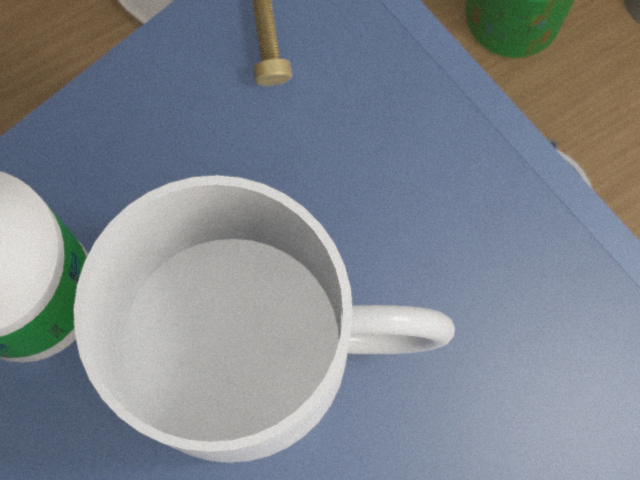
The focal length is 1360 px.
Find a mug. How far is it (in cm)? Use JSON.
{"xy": [227, 319], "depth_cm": 52.5}
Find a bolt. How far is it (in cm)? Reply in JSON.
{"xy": [269, 48], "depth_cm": 53.9}
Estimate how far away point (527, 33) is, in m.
0.967
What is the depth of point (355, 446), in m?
0.519
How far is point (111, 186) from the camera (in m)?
0.539
